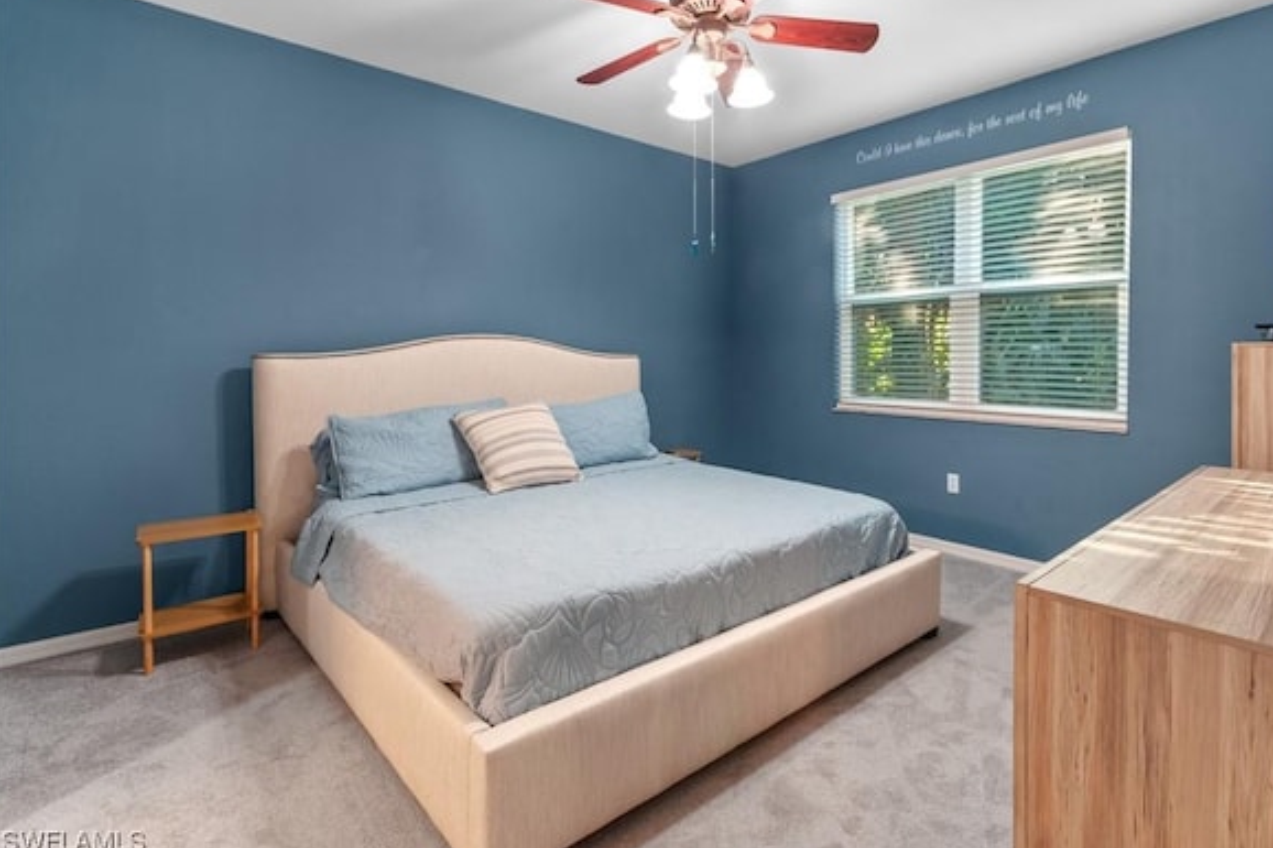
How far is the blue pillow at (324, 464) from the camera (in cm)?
285.4
